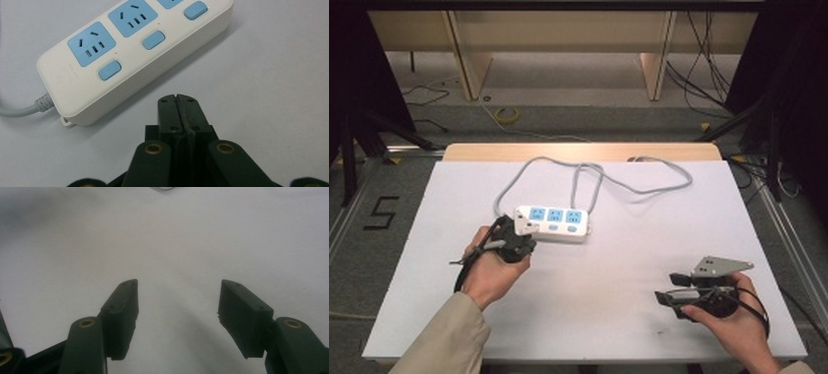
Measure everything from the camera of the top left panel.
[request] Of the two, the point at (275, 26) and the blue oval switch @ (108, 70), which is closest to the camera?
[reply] The blue oval switch @ (108, 70).
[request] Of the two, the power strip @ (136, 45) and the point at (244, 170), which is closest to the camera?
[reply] The point at (244, 170).
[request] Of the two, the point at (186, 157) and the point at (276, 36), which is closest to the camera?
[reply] The point at (186, 157).
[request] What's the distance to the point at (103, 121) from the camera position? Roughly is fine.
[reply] 19 cm.
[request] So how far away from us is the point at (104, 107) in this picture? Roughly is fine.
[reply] 18 cm.
